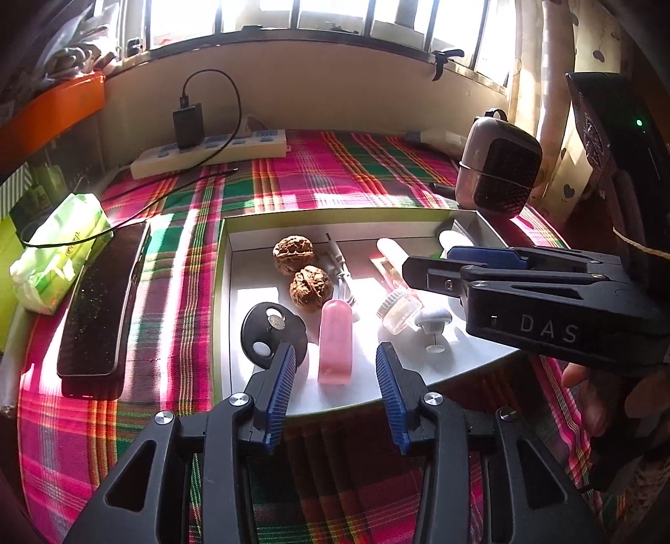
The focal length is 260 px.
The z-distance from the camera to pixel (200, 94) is 323 millimeters.
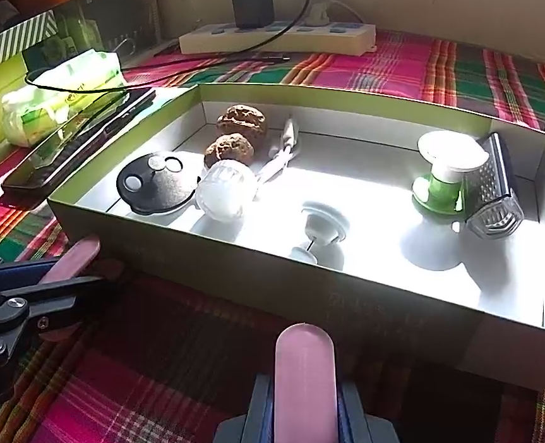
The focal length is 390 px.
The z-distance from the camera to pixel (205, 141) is 269 millimeters.
